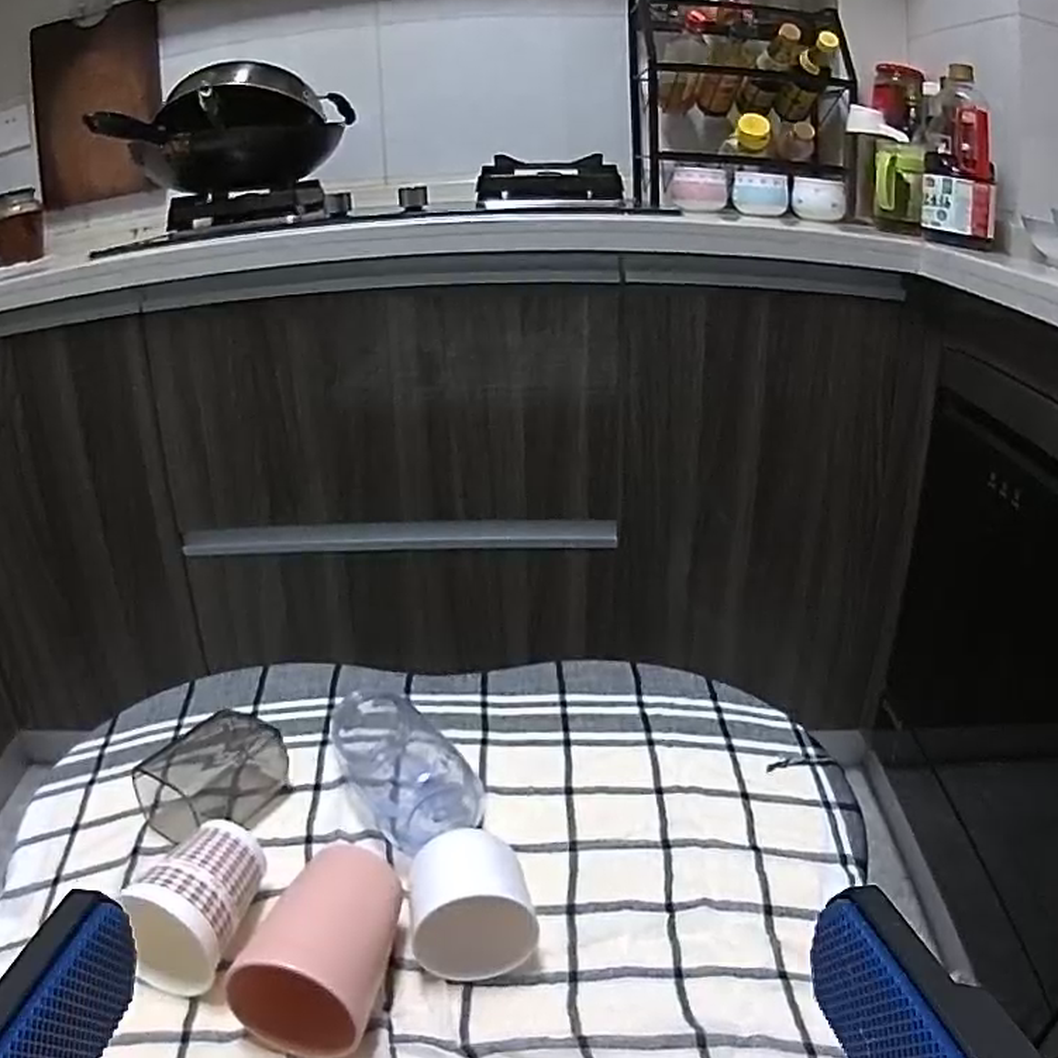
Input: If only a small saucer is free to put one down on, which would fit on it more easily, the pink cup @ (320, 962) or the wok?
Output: the pink cup
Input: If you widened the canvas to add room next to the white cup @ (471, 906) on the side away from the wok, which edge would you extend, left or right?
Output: right
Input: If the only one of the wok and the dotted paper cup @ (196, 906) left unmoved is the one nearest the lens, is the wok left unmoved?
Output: no
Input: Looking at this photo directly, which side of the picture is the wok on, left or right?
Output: left
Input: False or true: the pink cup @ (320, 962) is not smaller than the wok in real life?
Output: false
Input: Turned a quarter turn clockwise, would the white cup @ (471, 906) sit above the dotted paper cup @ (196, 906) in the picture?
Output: no
